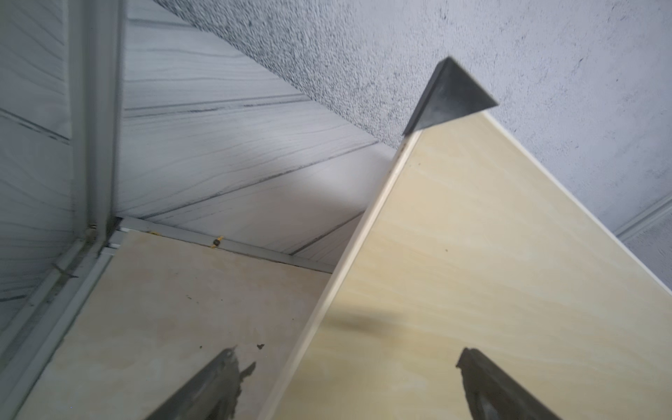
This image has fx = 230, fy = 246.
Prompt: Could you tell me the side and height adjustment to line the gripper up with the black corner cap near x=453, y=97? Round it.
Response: Right by 5 centimeters / up by 9 centimeters.

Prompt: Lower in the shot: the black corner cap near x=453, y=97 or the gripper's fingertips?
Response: The gripper's fingertips.

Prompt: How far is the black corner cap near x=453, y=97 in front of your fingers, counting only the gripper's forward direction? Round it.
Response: 5 centimeters.

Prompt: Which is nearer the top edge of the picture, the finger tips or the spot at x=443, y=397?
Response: The finger tips.

